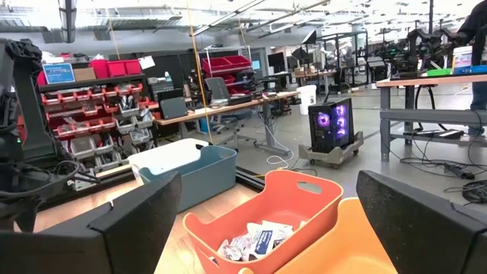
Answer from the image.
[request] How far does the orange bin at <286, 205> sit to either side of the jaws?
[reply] right 0.064 meters
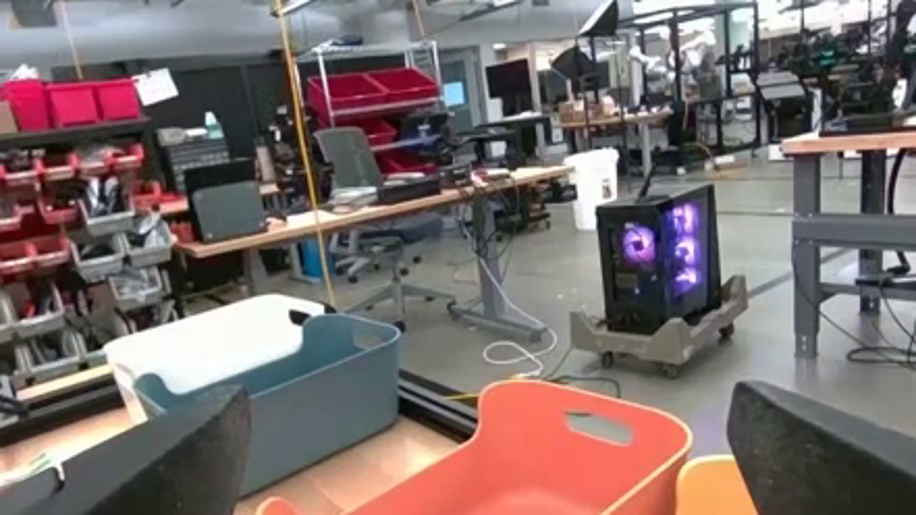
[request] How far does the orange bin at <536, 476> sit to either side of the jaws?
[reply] right 0.064 meters
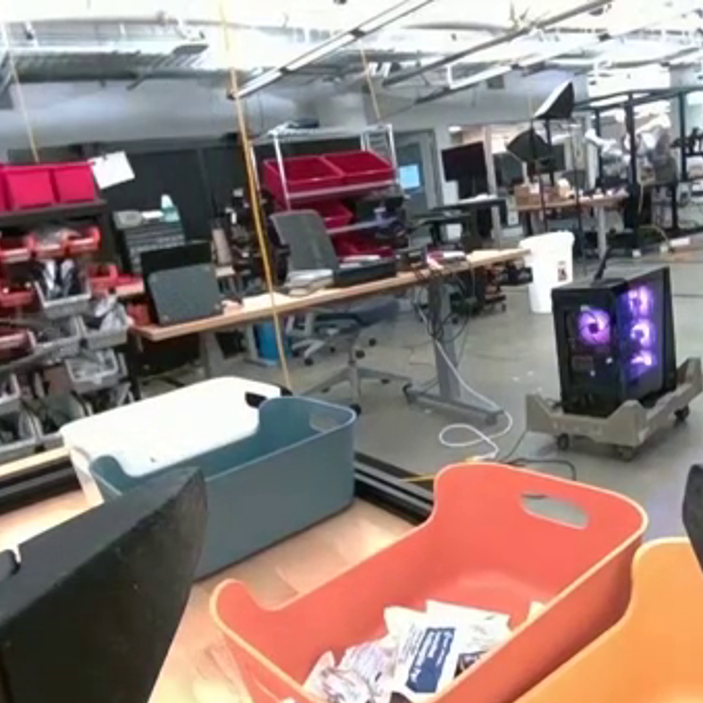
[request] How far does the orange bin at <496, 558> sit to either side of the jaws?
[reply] right 0.067 meters
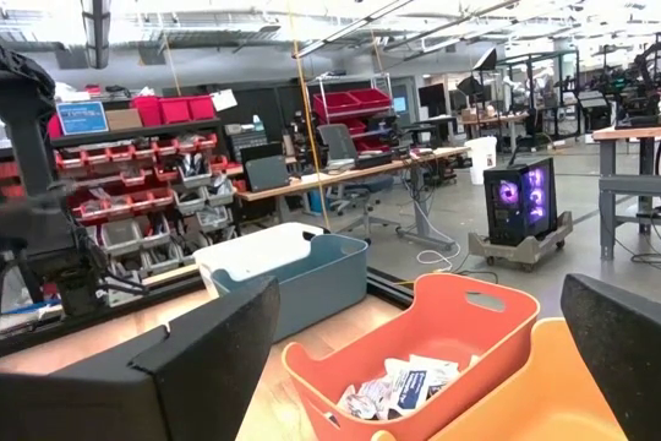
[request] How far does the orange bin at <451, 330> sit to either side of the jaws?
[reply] right 0.067 meters
